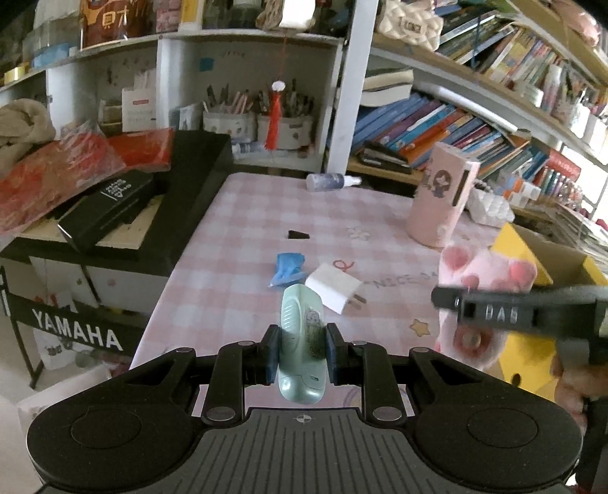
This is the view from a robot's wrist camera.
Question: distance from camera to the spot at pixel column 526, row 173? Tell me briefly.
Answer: The spot at pixel column 526, row 173 sits about 638 mm away.

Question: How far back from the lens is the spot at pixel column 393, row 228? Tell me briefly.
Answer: The depth is 483 mm.

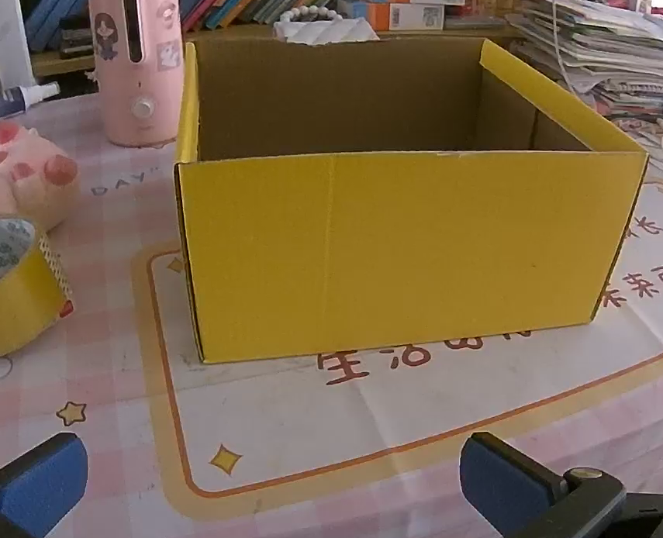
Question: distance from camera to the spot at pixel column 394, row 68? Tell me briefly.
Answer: The spot at pixel column 394, row 68 sits about 445 mm away.

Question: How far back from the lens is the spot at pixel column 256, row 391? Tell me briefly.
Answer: The depth is 295 mm.

